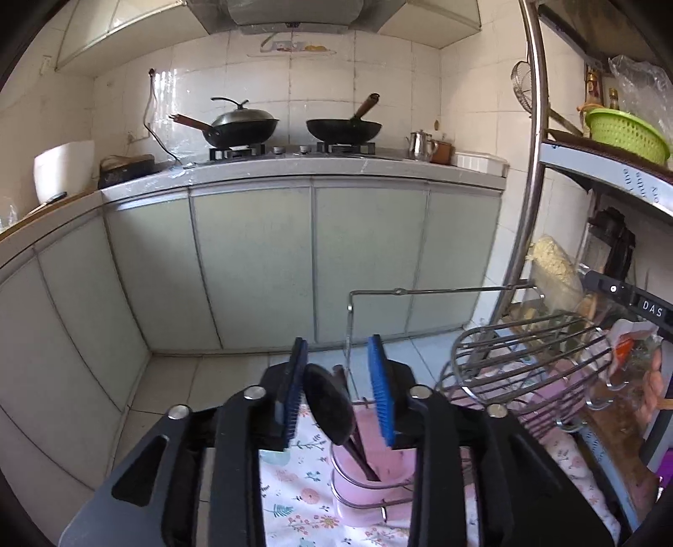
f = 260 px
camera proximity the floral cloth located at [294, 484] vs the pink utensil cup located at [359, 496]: the pink utensil cup
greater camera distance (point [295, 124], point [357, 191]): point [295, 124]
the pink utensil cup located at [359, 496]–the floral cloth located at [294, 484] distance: 109 millimetres
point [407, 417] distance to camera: 72 millimetres
